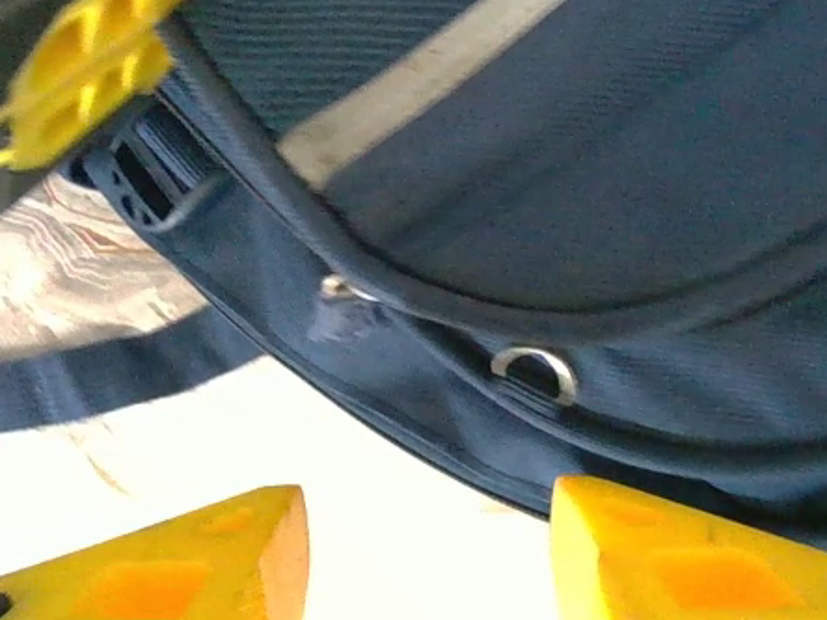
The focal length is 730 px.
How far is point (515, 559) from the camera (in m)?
0.222
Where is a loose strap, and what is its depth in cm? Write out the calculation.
Pixel: (51, 382)
Endpoints: (72, 348), (89, 417)
Size in pixels = √((89 − 72)² + (417 − 348)²) = 71 px
Real size ≈ 2.4 cm
Distance = focal length × real size ÷ size in pixels = 730 × 2.4 ÷ 71 = 24.7 cm
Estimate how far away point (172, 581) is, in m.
0.072
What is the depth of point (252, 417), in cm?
24.0
